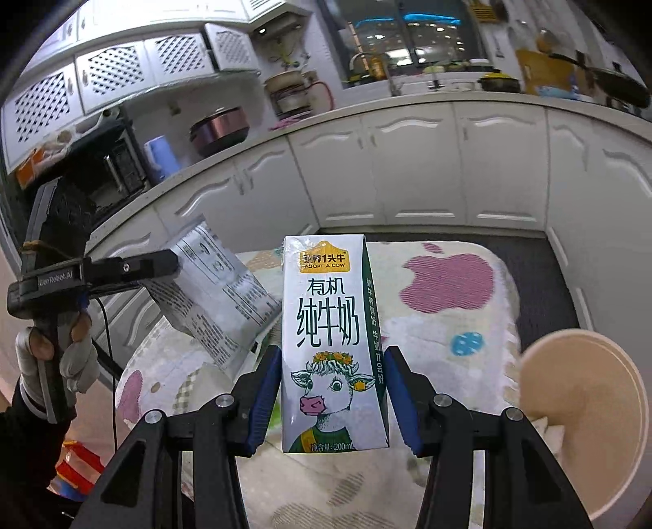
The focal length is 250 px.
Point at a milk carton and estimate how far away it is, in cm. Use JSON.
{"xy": [333, 401], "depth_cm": 10.1}
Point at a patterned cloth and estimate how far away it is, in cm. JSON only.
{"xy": [447, 300], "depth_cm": 26.7}
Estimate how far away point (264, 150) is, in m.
1.134
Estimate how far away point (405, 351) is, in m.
0.236
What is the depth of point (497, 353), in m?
0.194
